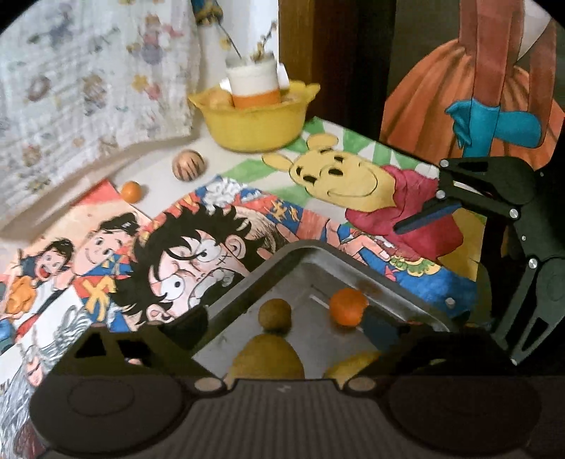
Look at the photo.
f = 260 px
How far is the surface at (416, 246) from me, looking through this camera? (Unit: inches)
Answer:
It's roughly 11.1 in from the lens.
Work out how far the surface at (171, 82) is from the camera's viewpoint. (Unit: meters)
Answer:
0.334 m, roughly.
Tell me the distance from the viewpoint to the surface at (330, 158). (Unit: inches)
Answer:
The surface at (330, 158) sits about 16.5 in away.
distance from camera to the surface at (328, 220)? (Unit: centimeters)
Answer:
Roughly 29.6 cm from the viewpoint.
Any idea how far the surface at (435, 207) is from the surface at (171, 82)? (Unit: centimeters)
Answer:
Approximately 41.3 cm.
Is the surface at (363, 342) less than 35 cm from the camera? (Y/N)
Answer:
Y
